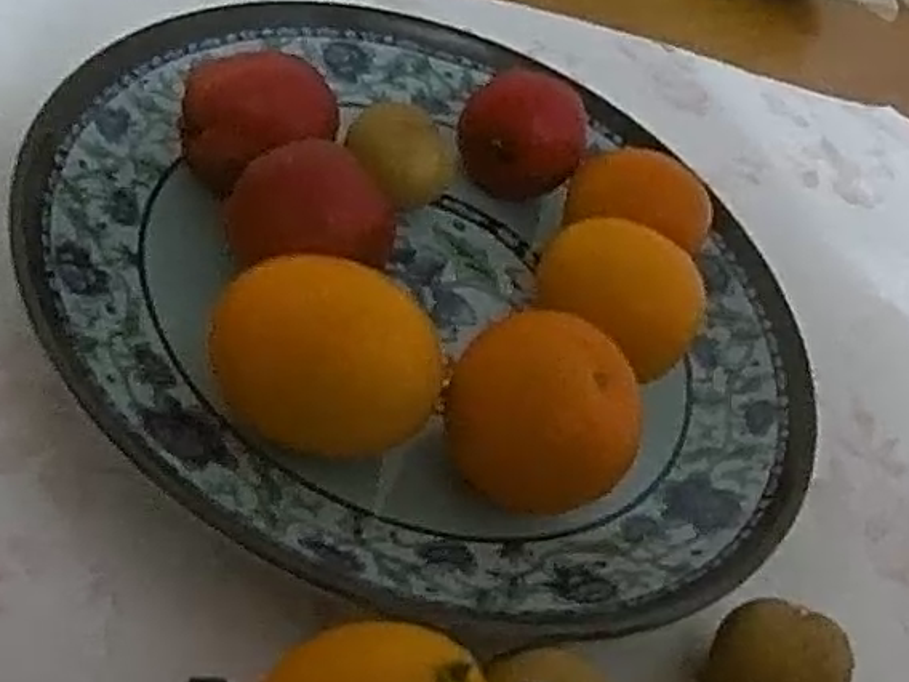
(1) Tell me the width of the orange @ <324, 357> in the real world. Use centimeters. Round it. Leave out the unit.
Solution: 4
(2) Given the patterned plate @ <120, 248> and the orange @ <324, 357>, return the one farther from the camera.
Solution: patterned plate
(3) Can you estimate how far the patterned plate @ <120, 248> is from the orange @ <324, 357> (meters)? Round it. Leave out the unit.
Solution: 0.06
